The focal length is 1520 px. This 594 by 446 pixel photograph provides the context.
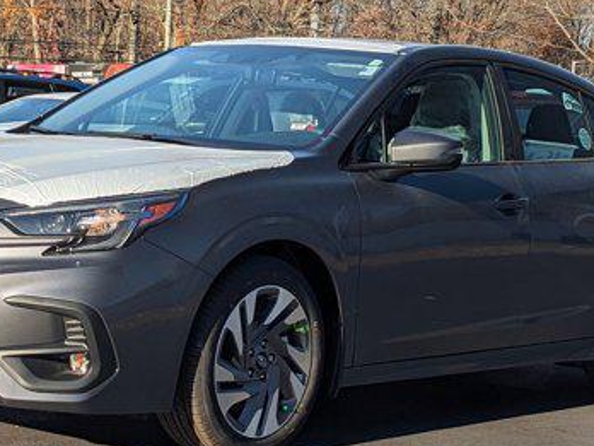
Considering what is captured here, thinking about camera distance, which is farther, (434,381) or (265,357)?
(434,381)

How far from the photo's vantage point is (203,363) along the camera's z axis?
213 inches

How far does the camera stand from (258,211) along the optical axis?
18.2 ft

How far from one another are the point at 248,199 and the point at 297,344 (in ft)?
2.06

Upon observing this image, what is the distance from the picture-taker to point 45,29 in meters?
60.8

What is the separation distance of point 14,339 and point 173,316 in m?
0.55

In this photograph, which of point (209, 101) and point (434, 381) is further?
point (434, 381)

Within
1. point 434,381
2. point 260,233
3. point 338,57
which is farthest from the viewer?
point 434,381

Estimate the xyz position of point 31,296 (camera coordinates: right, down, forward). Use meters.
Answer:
(-0.89, 0.24, 5.05)

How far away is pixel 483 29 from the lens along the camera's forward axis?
1976 inches

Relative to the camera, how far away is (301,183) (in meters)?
5.78

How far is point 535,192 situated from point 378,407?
4.02 feet

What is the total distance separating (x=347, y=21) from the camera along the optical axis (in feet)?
164

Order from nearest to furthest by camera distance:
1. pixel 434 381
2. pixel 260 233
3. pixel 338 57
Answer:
1. pixel 260 233
2. pixel 338 57
3. pixel 434 381

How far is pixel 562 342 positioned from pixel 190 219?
96.4 inches

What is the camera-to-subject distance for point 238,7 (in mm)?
49494

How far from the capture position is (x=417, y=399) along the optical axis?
7.34 metres

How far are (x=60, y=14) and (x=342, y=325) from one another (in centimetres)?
5619

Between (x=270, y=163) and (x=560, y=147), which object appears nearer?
(x=270, y=163)

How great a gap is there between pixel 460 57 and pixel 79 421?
7.77 feet

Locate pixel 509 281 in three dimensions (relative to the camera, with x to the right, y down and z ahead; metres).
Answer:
(0.93, 0.25, 6.68)

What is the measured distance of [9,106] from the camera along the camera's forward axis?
16.4 m

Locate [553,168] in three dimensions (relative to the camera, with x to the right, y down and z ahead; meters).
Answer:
(1.20, -0.25, 7.11)
